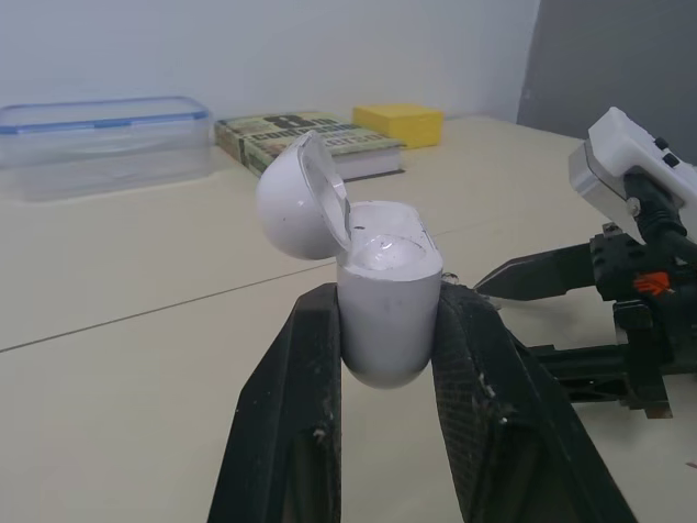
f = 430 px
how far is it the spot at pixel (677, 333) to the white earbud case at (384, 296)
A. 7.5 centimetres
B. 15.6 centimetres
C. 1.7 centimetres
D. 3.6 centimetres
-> B
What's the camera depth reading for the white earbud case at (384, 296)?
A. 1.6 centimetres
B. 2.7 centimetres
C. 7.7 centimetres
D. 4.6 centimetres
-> C
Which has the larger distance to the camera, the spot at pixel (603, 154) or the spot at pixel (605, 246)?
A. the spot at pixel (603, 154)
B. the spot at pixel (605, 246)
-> B
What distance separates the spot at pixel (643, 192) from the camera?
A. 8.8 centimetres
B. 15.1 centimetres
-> B
